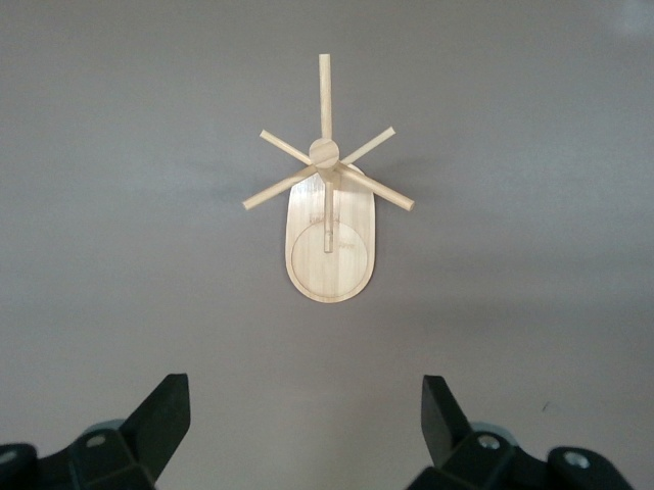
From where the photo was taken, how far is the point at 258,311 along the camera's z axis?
635mm

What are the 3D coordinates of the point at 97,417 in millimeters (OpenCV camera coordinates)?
(-390, 282, 658)

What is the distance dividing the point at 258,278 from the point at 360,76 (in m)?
0.35

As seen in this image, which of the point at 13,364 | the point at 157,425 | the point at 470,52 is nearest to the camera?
the point at 157,425

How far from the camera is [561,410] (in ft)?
2.08

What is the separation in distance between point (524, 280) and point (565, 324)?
9.7 centimetres

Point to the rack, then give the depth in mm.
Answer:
(330, 239), 590 mm

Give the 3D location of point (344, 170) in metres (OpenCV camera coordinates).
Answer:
(0.014, -0.074, 0.375)

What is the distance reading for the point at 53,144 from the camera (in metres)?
0.62

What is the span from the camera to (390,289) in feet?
2.05

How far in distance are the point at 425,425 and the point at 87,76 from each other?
0.70 meters

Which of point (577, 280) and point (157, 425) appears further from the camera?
point (577, 280)

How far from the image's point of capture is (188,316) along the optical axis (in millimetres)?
639

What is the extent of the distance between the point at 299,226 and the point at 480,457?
0.53m

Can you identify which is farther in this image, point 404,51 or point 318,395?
point 318,395

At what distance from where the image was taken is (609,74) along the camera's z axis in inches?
23.14

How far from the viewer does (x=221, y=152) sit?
614 mm

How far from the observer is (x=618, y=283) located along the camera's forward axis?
2.015ft
